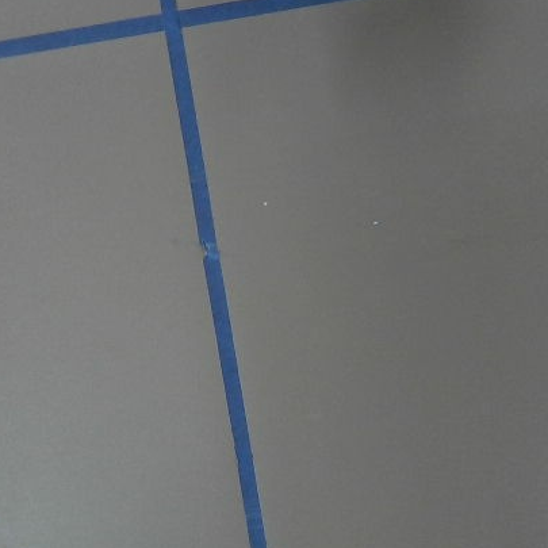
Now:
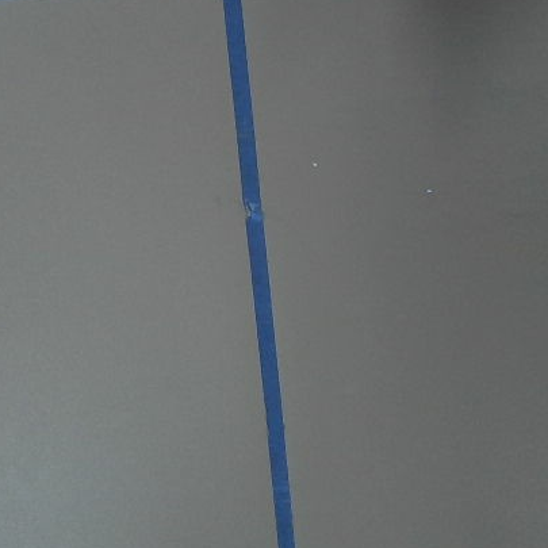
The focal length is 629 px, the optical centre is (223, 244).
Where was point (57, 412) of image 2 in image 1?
[34, 452]
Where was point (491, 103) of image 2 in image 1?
[429, 137]
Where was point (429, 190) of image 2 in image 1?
[375, 222]
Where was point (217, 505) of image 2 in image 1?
[192, 534]
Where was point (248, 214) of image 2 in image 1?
[205, 253]
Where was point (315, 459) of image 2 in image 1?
[284, 485]
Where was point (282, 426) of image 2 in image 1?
[250, 455]
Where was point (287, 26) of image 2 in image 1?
[231, 76]
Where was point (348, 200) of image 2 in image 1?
[299, 236]
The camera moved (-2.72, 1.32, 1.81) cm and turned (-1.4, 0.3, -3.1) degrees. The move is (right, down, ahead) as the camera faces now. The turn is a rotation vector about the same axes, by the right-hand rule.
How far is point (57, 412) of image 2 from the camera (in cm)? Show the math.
In image 1: (34, 452)
Lens distortion: small
With the camera's turn undone = (34, 452) rotated by (1.4, -0.3, 3.1) degrees = (21, 425)
Shift in x = 21 - 57 = -36 px
Pixels from centre = 21 - 223 = -202 px
Depth = (focal length * move right - pixels from centre * move ahead) / shift = (629 * (-2.72) - (-202) * 1.81) / (-36) = (-1710.88 - (-365.62)) / (-36) = -1345.26 / (-36) = 37.4 cm
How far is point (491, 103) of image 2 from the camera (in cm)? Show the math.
In image 1: (429, 137)
Lens distortion: small
With the camera's turn undone = (429, 137) rotated by (1.4, -0.3, 3.1) degrees = (432, 133)
Shift in x = 432 - 491 = -59 px
Pixels from centre = 432 - 223 = 209 px
Depth = (focal length * move right - pixels from centre * move ahead) / shift = (629 * (-2.72) - 209 * 1.81) / (-59) = (-1710.88 - 378.29) / (-59) = -2089.17 / (-59) = 35.4 cm
